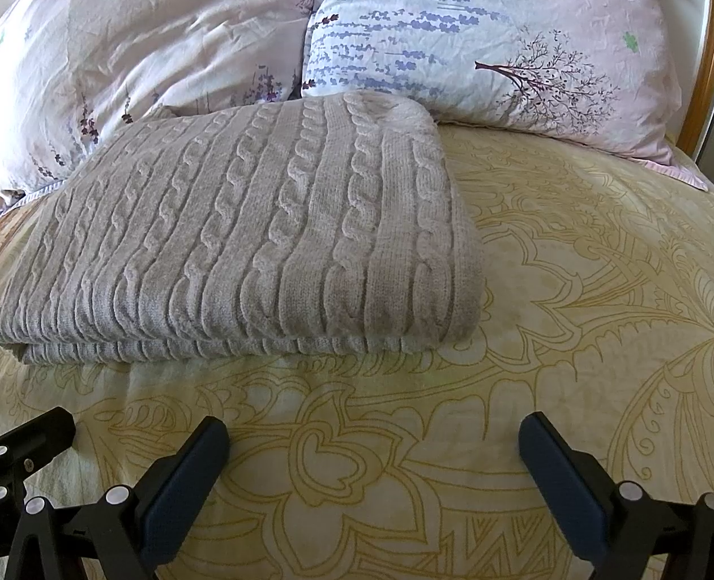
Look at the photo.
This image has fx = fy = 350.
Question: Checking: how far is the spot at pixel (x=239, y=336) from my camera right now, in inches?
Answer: roughly 4.4 inches

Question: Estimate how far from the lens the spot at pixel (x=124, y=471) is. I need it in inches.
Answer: roughly 3.8 inches

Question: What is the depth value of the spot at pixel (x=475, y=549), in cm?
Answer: roughly 7.9 centimetres

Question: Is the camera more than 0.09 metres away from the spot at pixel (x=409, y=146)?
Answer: yes

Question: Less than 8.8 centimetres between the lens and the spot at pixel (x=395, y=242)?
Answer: no

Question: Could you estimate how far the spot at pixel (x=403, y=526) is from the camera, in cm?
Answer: roughly 8.7 centimetres

